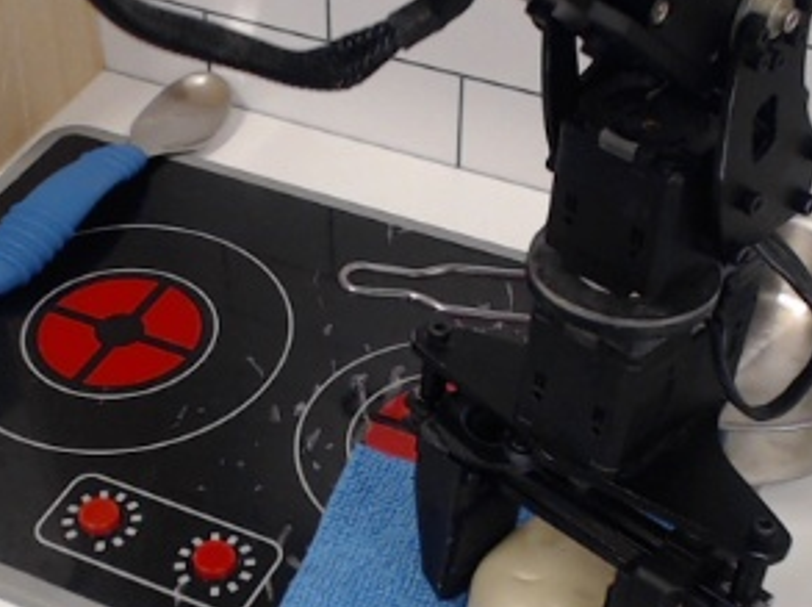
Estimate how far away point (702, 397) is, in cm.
37.7
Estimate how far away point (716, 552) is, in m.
0.365
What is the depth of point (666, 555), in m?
0.368
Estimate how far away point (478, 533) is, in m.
0.422
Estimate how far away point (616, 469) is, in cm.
36.3
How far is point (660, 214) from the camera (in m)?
0.320
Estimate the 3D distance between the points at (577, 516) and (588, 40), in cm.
12.2
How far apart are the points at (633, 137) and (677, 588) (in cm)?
10.0
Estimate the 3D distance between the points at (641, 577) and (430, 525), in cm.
6.4
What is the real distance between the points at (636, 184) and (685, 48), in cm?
4.1
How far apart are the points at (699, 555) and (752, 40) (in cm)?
11.9
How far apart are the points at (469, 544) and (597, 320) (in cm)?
10.2
